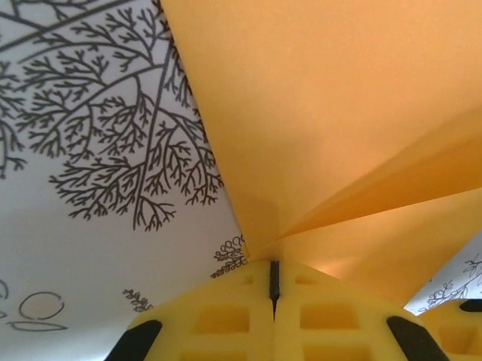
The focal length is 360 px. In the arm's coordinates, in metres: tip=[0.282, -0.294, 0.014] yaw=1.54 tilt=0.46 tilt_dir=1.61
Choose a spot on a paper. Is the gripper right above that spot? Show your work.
Paper: pixel (338, 63)
Spot straight below the gripper: (272, 275)
Gap right in the picture ≈ 0.015 m
Gap up in the picture ≈ 0.054 m
Picture right, in the arm's axes = (cos(yaw), sin(yaw)) = (cos(1.54), sin(1.54)) = (0.031, 1.000)
Picture up, in the arm's axes = (-sin(yaw), cos(yaw)) = (-1.000, 0.031)
Move = gap right · picture right + gap up · picture up = 0.015 · (0.031, 1.000) + 0.054 · (-1.000, 0.031) = (-0.054, 0.017) m
Target = tip + move = (0.282, -0.294) + (-0.054, 0.017) = (0.228, -0.277) m
Length of the move = √((-0.054)² + 0.017²) = 0.057 m
Lined up (within 0.02 m)? 0.057 ≥ 0.02, so no
